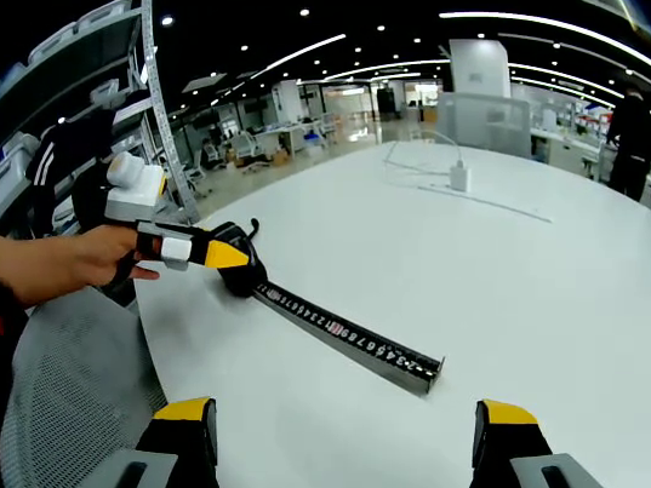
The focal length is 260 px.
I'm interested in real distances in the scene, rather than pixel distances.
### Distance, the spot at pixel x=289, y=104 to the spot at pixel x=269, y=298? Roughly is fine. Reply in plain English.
Approximately 5894 mm.

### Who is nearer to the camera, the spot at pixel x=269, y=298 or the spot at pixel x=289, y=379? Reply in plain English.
Going with the spot at pixel x=289, y=379.

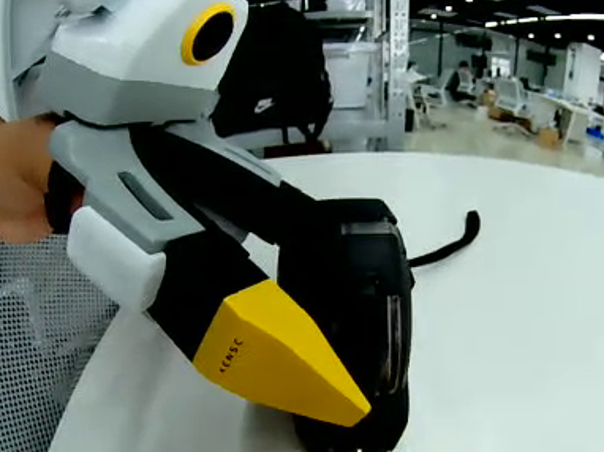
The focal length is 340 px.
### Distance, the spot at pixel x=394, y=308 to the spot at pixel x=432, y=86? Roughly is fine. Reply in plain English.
Approximately 5287 mm.

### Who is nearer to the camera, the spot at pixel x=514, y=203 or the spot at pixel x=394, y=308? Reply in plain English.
Going with the spot at pixel x=394, y=308.

